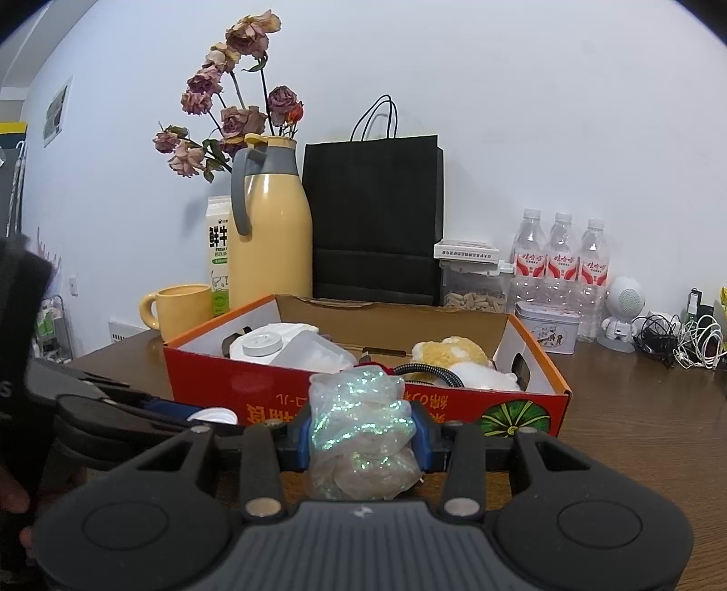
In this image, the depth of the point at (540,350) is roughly 27.3 centimetres.
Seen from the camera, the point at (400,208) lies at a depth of 52.1 centimetres.
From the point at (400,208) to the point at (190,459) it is 51.3 centimetres.
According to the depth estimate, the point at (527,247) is 53.8 centimetres from the camera.
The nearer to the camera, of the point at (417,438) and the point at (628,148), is the point at (417,438).
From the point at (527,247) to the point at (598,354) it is 22.5 centimetres.
